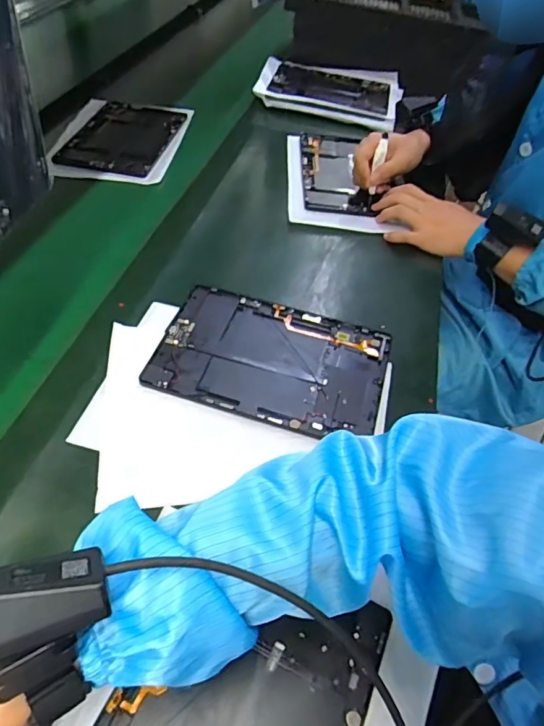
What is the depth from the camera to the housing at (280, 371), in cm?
51.5
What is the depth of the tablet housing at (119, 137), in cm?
83.8
